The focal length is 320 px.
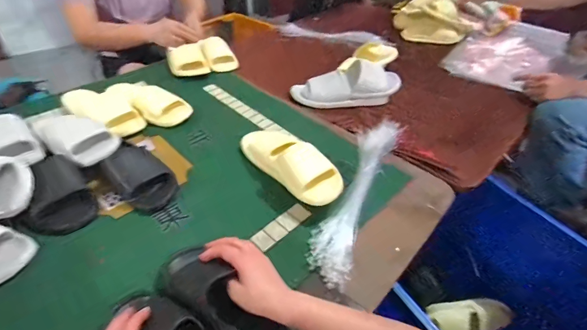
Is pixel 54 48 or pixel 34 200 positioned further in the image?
pixel 54 48

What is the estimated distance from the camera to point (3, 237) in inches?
21.39

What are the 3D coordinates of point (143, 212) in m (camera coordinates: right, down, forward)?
(-0.286, 0.092, 0.622)

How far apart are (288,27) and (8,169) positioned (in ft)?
3.908

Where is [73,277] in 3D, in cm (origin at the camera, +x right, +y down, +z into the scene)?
(-35.5, 18.2, 52.4)

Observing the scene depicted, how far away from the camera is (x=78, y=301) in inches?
19.72

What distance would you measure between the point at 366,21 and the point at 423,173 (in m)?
1.203

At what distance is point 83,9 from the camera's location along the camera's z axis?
1049 mm

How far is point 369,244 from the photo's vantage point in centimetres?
60.7

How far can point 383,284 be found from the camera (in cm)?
59.5

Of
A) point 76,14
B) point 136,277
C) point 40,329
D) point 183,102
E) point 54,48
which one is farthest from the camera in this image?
point 54,48

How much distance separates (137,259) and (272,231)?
23.7cm

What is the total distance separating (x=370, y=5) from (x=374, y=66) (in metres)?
0.833

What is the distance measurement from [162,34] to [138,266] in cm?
80.9

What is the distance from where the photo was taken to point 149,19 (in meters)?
1.273

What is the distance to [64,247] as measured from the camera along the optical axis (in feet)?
1.839

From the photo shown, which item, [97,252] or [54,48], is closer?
[97,252]

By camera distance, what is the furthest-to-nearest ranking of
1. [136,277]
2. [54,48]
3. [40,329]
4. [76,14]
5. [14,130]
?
[54,48], [76,14], [14,130], [136,277], [40,329]

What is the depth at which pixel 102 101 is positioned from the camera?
34.55 inches

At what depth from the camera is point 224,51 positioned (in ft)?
3.495

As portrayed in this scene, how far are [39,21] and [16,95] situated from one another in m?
1.447

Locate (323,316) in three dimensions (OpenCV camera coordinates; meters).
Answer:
(0.040, 0.200, 0.429)
